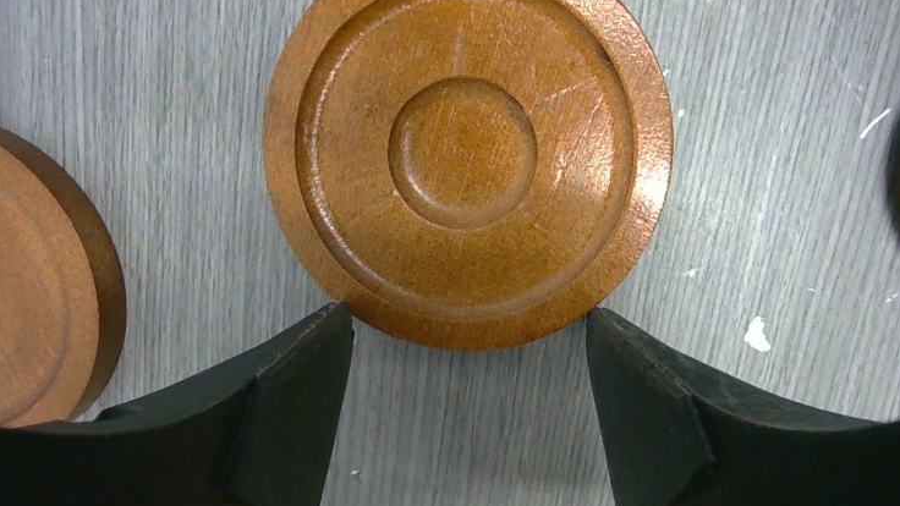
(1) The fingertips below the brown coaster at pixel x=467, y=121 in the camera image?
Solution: yes
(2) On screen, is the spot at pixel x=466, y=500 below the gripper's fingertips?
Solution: yes
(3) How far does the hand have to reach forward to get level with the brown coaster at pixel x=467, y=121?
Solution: around 3.4 cm
